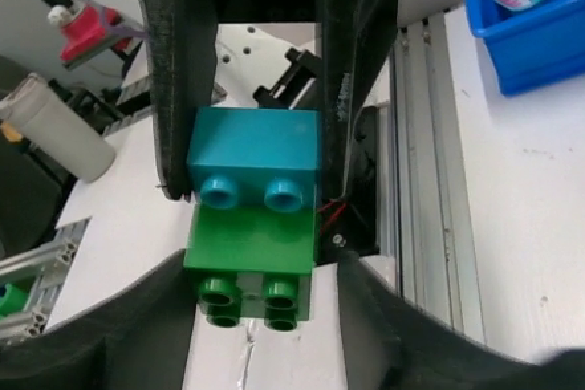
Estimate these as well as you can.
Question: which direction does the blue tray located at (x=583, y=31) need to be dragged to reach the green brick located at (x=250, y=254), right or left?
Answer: Left

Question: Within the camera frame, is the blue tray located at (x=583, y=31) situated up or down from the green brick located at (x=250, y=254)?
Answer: Up

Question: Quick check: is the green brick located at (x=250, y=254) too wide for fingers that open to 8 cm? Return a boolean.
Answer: False

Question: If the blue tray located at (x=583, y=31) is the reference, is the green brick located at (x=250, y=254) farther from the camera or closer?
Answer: Closer

